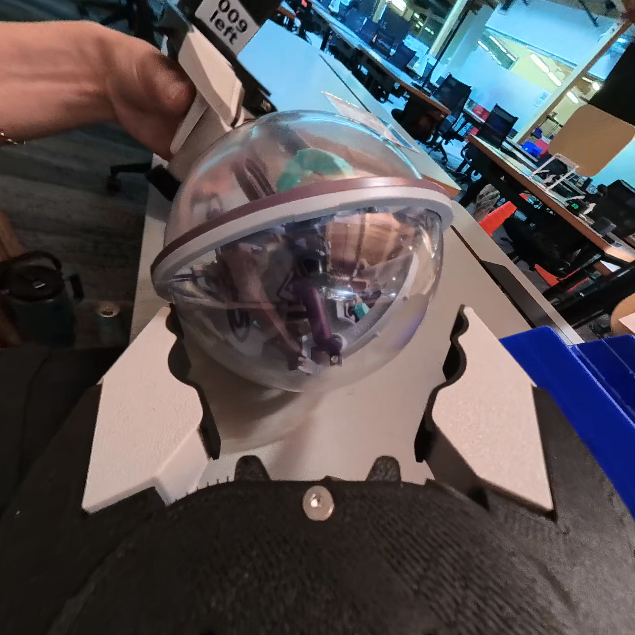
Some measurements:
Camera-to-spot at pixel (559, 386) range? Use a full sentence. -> The spot at pixel (559, 386) lies at roughly 21.9 cm from the camera.
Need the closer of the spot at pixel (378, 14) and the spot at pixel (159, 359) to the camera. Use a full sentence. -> Measured from the camera, the closer of the spot at pixel (378, 14) and the spot at pixel (159, 359) is the spot at pixel (159, 359).
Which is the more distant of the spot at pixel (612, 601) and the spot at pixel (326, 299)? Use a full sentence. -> Comparing the spot at pixel (612, 601) with the spot at pixel (326, 299), the object at greater depth is the spot at pixel (326, 299).
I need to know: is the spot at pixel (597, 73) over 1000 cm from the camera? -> No
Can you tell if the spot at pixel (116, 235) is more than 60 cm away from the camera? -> Yes
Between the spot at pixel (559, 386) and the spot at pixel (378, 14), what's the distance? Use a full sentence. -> The spot at pixel (378, 14) lies at a distance from the spot at pixel (559, 386) of about 707.1 cm.
